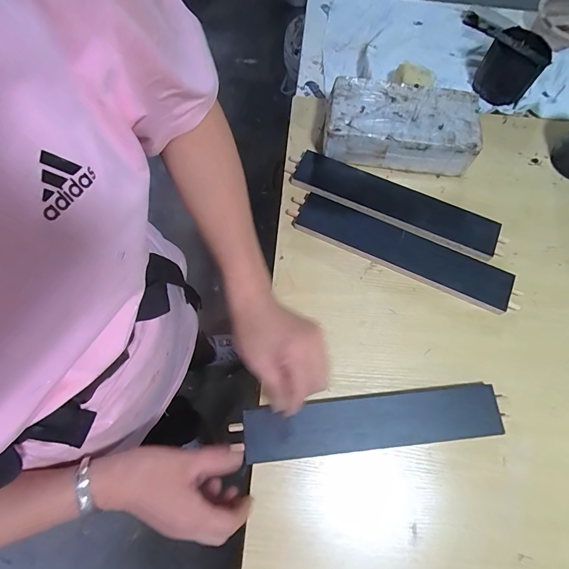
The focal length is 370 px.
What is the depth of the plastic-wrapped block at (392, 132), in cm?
51.4
